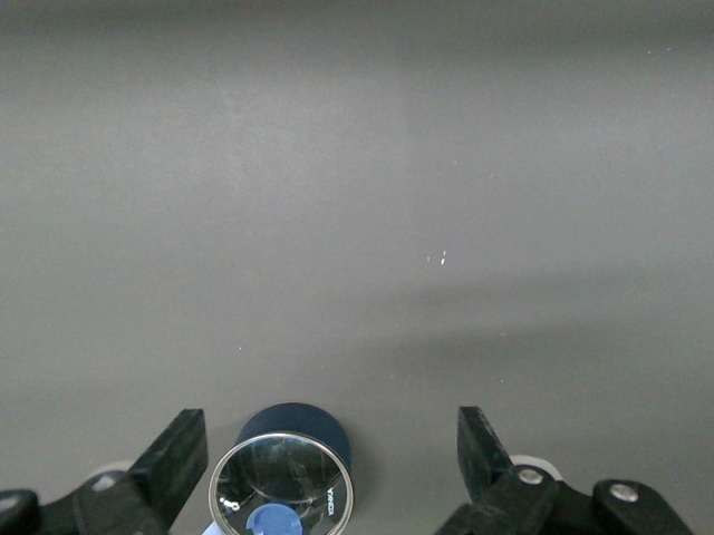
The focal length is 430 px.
Along the viewing direction, how far away is the point at (41, 428)? Answer: 587 mm
Let me know the depth of the point at (676, 55). Answer: 506 mm
Find the distance between the point at (41, 428) and the point at (606, 240). Answer: 793 mm
the depth at the point at (552, 40)? Answer: 502 mm
